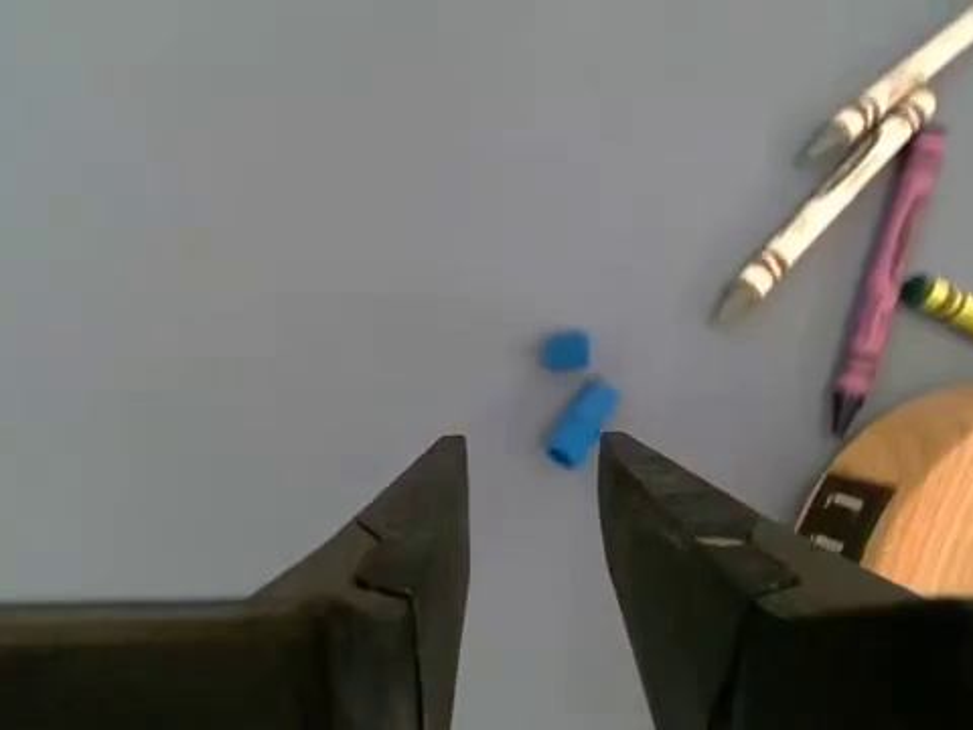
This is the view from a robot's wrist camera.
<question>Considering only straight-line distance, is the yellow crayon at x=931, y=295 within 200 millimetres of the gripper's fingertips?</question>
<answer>yes</answer>
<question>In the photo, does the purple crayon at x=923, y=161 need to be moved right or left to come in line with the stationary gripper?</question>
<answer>left</answer>
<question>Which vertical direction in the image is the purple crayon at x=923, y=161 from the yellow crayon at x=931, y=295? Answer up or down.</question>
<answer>up</answer>
